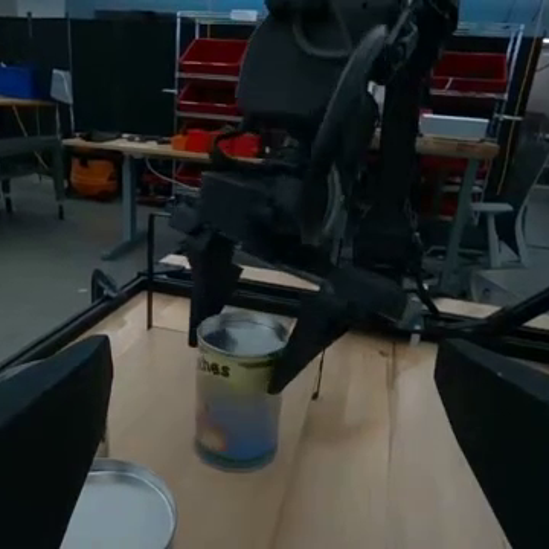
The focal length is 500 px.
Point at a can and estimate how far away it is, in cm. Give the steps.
Location: (243, 336)
Edges: (240, 469), (242, 312)
Apparent size = √((242 − 240)² + (469 − 312)²) = 157 px
Real size ≈ 11.7 cm
Depth = focal length × real size ÷ apparent size = 500 × 11.7 ÷ 157 = 37.3 cm
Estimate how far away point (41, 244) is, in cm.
392.1
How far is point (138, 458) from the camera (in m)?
0.380
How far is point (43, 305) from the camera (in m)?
2.901
